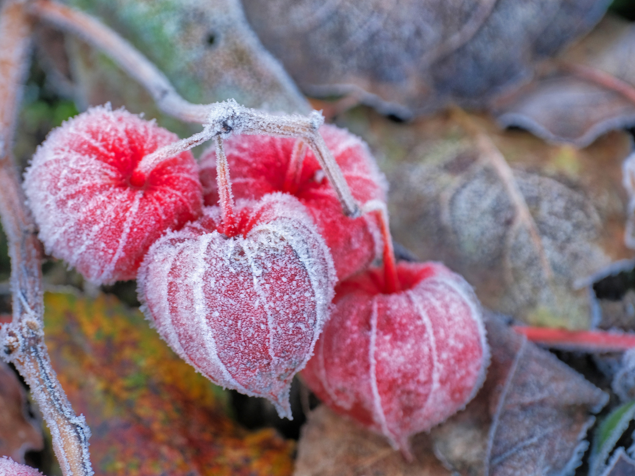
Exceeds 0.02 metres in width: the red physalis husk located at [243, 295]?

Yes.

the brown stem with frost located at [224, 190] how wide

Somewhere near 0.003 metres.

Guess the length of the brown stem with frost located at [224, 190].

It's about 0.021 metres long.

